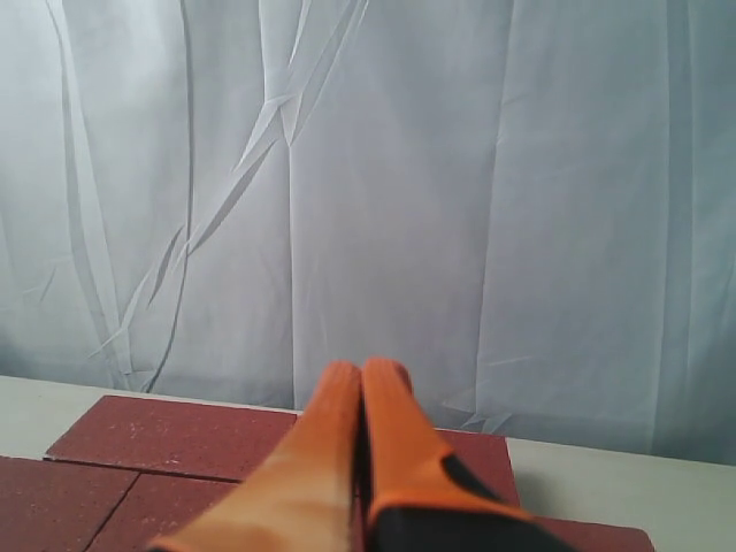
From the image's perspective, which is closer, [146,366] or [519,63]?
[519,63]

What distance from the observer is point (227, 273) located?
0.737 metres

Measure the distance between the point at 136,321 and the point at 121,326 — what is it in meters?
0.025

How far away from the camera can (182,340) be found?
0.779 m

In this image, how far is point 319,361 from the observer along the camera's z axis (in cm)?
75.0

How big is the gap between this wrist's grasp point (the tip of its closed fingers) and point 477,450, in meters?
0.538

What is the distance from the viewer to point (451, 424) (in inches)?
29.24

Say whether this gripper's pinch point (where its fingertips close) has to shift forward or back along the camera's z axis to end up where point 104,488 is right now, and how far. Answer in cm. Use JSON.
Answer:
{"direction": "forward", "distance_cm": 41.6}

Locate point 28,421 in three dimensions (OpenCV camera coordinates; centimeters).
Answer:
(-42.3, 21.3, 71.5)

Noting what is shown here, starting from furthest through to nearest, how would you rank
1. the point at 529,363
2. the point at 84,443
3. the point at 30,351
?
the point at 30,351
the point at 529,363
the point at 84,443

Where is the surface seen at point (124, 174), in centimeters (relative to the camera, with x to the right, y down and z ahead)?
(-30.6, -9.7, 72.3)

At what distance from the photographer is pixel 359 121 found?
2.132 feet

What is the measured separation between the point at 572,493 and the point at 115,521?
18.16 inches

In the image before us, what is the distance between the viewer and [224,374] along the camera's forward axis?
782 mm

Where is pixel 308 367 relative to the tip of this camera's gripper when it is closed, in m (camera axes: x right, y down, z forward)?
(-0.077, 0.124, 0.635)

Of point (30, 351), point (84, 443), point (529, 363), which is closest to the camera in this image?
point (84, 443)

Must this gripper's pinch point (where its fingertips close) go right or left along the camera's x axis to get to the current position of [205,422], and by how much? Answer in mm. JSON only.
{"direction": "left", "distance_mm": 179}

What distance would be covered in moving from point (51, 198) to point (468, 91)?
0.552 meters

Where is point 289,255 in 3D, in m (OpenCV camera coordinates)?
(-0.098, 0.007, 0.714)

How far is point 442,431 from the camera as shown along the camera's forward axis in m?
0.644

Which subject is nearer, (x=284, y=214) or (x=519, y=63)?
(x=519, y=63)

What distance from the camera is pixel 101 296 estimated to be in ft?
2.565

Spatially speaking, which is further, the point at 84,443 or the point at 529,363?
the point at 529,363

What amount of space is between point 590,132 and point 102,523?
0.603 m

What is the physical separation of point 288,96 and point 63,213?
1.145ft

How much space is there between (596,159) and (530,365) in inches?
10.14

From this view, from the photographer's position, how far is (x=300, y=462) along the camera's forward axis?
0.078m
